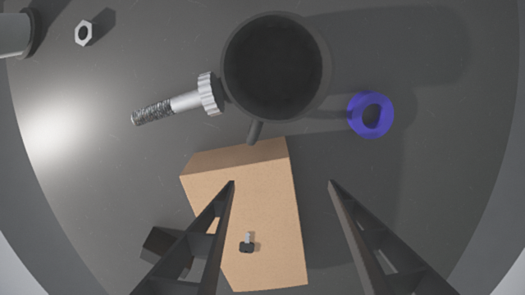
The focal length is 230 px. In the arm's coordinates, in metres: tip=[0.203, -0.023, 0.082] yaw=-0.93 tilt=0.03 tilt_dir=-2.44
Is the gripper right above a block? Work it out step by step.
Block: pixel (159, 247)
Going straight down, the gripper lands at: (273, 119)
Error right in the image ≈ -0.178 m
Error up in the image ≈ -0.192 m
Image right, in the arm's axes = (cos(yaw), sin(yaw)) = (cos(-0.93), sin(-0.93)) = (0.598, -0.802)
Image up, in the arm's axes = (-sin(yaw), cos(yaw)) = (0.802, 0.598)
Move = error right * image right + error up * image up = -0.178 * (0.598, -0.802) + (-0.192) * (0.802, 0.598) = (-0.260, 0.028) m
Target = tip + move = (0.203, -0.023) + (-0.260, 0.028) = (-0.057, 0.005) m
Distance to move = sqrt((-0.260)^2 + 0.028^2) = 0.262 m
Lined up (within 0.02 m)? 0.262 >= 0.02, so no
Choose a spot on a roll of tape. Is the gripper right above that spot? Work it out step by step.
Roll of tape: pixel (381, 119)
Going straight down, the gripper lands at: (273, 119)
Error right in the image ≈ 0.135 m
Error up in the image ≈ 0.005 m
Image right, in the arm's axes = (cos(yaw), sin(yaw)) = (cos(-0.93), sin(-0.93)) = (0.598, -0.802)
Image up, in the arm's axes = (-sin(yaw), cos(yaw)) = (0.802, 0.598)
Move = error right * image right + error up * image up = 0.135 * (0.598, -0.802) + 0.005 * (0.802, 0.598) = (0.085, -0.105) m
Target = tip + move = (0.203, -0.023) + (0.085, -0.105) = (0.288, -0.128) m
Distance to move = sqrt(0.085^2 + (-0.105)^2) = 0.135 m
Lined up (within 0.02 m)? 0.135 >= 0.02, so no
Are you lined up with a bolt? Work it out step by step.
Bolt: pixel (185, 102)
Going straight down, the gripper lands at: (273, 119)
Error right in the image ≈ -0.094 m
Error up in the image ≈ 0.031 m
Image right, in the arm's axes = (cos(yaw), sin(yaw)) = (cos(-0.93), sin(-0.93)) = (0.598, -0.802)
Image up, in the arm's axes = (-sin(yaw), cos(yaw)) = (0.802, 0.598)
Move = error right * image right + error up * image up = -0.094 * (0.598, -0.802) + 0.031 * (0.802, 0.598) = (-0.031, 0.094) m
Target = tip + move = (0.203, -0.023) + (-0.031, 0.094) = (0.172, 0.071) m
Distance to move = sqrt((-0.031)^2 + 0.094^2) = 0.099 m
Lined up (within 0.02 m)? 0.099 >= 0.02, so no
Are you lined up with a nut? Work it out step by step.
Nut: pixel (82, 33)
Going straight down, the gripper lands at: (273, 119)
Error right in the image ≈ -0.256 m
Error up in the image ≈ 0.136 m
Image right, in the arm's axes = (cos(yaw), sin(yaw)) = (cos(-0.93), sin(-0.93)) = (0.598, -0.802)
Image up, in the arm's axes = (-sin(yaw), cos(yaw)) = (0.802, 0.598)
Move = error right * image right + error up * image up = -0.256 * (0.598, -0.802) + 0.136 * (0.802, 0.598) = (-0.044, 0.287) m
Target = tip + move = (0.203, -0.023) + (-0.044, 0.287) = (0.159, 0.264) m
Distance to move = sqrt((-0.044)^2 + 0.287^2) = 0.290 m
Lined up (within 0.02 m)? 0.290 >= 0.02, so no
